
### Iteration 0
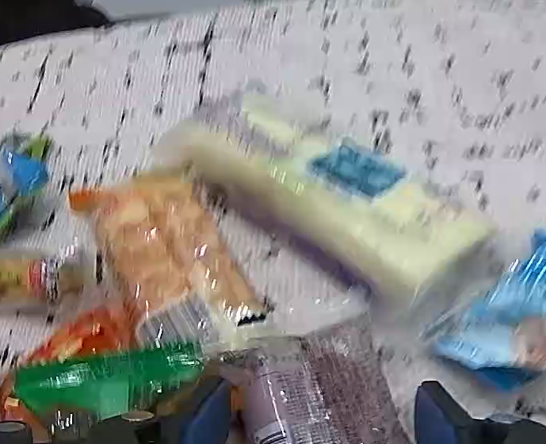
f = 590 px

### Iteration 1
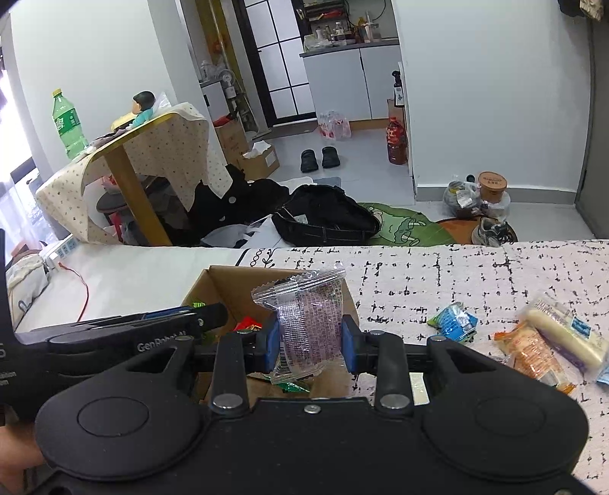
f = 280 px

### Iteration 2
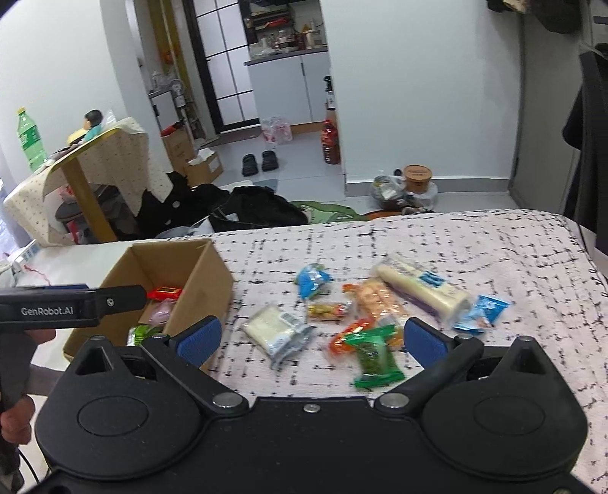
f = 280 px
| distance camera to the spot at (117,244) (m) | 0.582 |
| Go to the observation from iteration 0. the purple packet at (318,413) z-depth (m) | 0.141 |
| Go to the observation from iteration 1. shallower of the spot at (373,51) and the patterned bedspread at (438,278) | patterned bedspread at (438,278) |
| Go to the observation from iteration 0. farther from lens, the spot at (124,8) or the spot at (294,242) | spot at (124,8) |
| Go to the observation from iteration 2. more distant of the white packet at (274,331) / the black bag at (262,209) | black bag |
